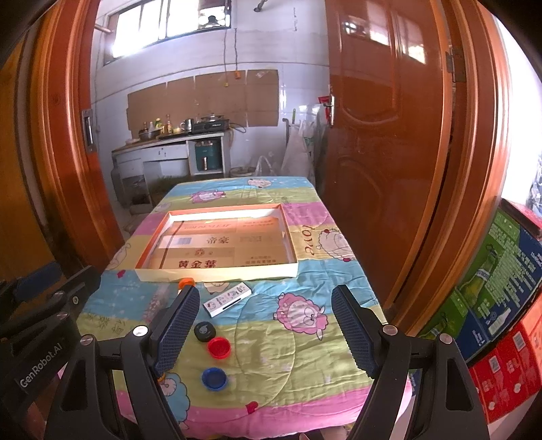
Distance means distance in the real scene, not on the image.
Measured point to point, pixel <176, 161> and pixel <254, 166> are eighty-seven centimetres apart.
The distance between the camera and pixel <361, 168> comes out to seventy-nine centimetres.
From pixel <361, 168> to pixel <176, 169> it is one hundred ninety centimetres.
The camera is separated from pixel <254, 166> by two hundred twenty-five centimetres.
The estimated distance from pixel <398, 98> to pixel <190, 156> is one hundred seventy-three centimetres.
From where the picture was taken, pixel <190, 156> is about one hundred seventy-five centimetres away.
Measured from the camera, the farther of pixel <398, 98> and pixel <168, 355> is pixel <398, 98>.
